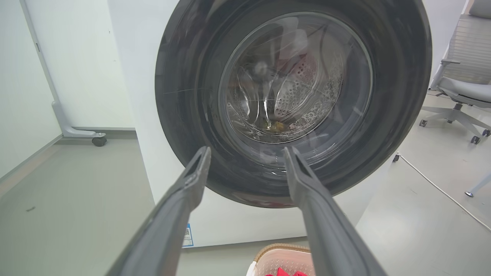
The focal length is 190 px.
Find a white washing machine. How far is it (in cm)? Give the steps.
Location: (259, 76)
Opposite edges: (135, 123), (412, 123)
Apparent span = 412 - 135 = 277 px
Actual span ~ 53.3 cm
Distance from the camera = focal length * actual span / apparent span = 190 * 53.3 / 277 = 36.6 cm
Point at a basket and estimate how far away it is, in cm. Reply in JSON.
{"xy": [287, 256], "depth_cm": 48.0}
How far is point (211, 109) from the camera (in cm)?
34.4
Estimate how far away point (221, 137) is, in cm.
37.9
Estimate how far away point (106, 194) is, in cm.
63.7
